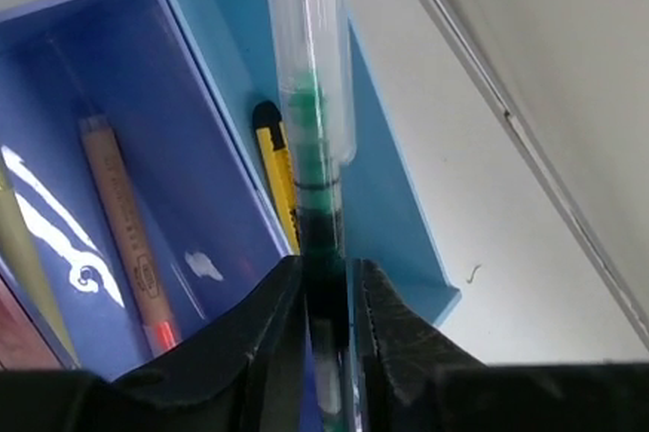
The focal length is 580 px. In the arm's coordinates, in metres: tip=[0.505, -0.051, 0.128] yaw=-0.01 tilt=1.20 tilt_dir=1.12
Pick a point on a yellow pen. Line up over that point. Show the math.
Yellow pen: at (266, 116)
Spot straight below the gripper: (134, 270)
Gap right in the picture ≈ 0.060 m
Gap up in the picture ≈ 0.071 m
Picture right, in the arm's axes = (cos(yaw), sin(yaw)) = (cos(-0.01), sin(-0.01)) = (1.000, -0.010)
Picture up, in the arm's axes = (-sin(yaw), cos(yaw)) = (0.010, 1.000)
Move = gap right × picture right + gap up × picture up = 0.060 × (1.000, -0.010) + 0.071 × (0.010, 1.000) = (0.061, 0.070) m
Target = tip + move = (0.505, -0.051) + (0.061, 0.070) = (0.566, 0.019) m
Length of the move = √(0.061² + 0.070²) = 0.093 m
Lined up to begin with (within 0.02 m)? 0.093 ≥ 0.02, so no
